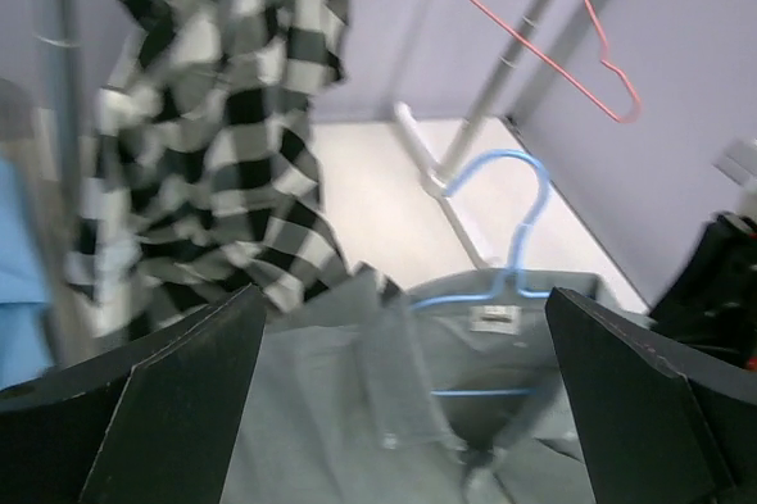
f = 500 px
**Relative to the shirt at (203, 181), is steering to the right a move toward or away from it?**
away from

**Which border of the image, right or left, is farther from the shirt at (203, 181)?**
right

